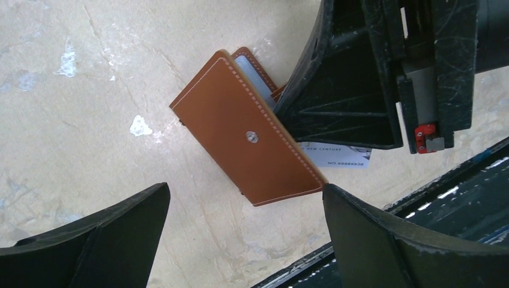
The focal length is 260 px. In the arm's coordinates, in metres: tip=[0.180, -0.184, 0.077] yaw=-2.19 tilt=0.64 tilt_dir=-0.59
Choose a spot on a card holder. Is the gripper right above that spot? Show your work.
Card holder: at (240, 141)
Spot straight below the gripper: (247, 169)
Gap right in the picture ≈ -0.004 m
Gap up in the picture ≈ 0.022 m
Picture right, in the arm's axes = (cos(yaw), sin(yaw)) = (cos(-2.19), sin(-2.19)) = (-0.580, -0.814)
Picture up, in the arm's axes = (-sin(yaw), cos(yaw)) = (0.814, -0.580)
Move = gap right × picture right + gap up × picture up = -0.004 × (-0.580, -0.814) + 0.022 × (0.814, -0.580) = (0.020, -0.010) m
New position = tip + move = (0.180, -0.184) + (0.020, -0.010) = (0.200, -0.194) m
Distance to move = √(0.020² + (-0.010)²) = 0.022 m
Lined up (within 0.02 m)? 0.022 ≥ 0.02, so no
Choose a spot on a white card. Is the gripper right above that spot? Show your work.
White card: at (339, 155)
Spot straight below the gripper: (247, 169)
Gap right in the picture ≈ 0.067 m
Gap up in the picture ≈ 0.009 m
Picture right, in the arm's axes = (cos(yaw), sin(yaw)) = (cos(-2.19), sin(-2.19)) = (-0.580, -0.814)
Picture up, in the arm's axes = (-sin(yaw), cos(yaw)) = (0.814, -0.580)
Move = gap right × picture right + gap up × picture up = 0.067 × (-0.580, -0.814) + 0.009 × (0.814, -0.580) = (-0.032, -0.060) m
New position = tip + move = (0.180, -0.184) + (-0.032, -0.060) = (0.148, -0.244) m
Distance to move = √((-0.032)² + (-0.060)²) = 0.068 m
Lined up (within 0.02 m)? 0.068 ≥ 0.02, so no
